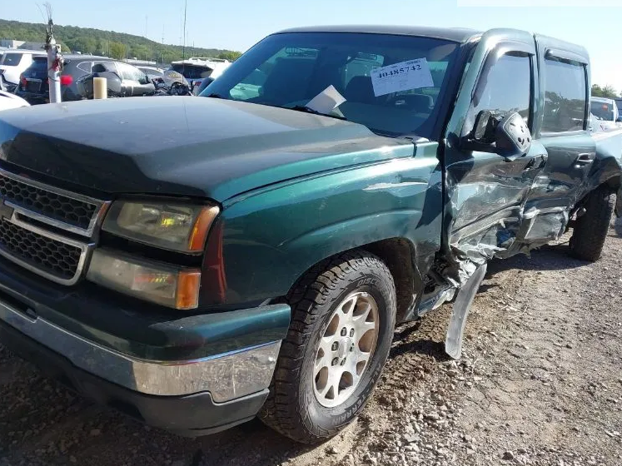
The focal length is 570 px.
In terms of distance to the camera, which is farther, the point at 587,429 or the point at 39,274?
the point at 587,429

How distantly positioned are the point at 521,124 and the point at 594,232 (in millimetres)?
3297

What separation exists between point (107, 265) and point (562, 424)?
7.77 ft

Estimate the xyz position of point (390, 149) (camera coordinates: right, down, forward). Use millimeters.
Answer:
(342, -363, 2455)

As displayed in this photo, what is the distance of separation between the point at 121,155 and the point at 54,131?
1.41ft

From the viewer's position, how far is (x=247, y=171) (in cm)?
194

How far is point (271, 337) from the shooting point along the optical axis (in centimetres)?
199

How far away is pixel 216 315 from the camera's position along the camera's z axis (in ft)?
6.08

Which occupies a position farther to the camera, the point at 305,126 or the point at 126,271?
the point at 305,126

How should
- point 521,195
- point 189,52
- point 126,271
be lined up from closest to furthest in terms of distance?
point 126,271 < point 521,195 < point 189,52

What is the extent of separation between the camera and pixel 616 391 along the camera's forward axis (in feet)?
10.8

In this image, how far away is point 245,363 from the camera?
194cm

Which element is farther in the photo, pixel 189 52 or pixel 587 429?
pixel 189 52

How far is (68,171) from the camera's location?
1964 millimetres

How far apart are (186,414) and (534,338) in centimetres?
279

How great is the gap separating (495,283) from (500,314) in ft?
2.37

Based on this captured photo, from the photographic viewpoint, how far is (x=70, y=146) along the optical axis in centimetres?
202

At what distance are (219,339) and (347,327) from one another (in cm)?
79

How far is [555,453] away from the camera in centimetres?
266

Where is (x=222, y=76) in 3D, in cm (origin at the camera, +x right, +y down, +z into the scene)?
(-59, -104, 373)

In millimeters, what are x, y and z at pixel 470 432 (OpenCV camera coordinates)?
(762, 956, 2737)

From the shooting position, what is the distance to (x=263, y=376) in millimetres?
2037

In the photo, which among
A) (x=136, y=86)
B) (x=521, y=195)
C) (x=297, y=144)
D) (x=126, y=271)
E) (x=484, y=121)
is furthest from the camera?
(x=136, y=86)
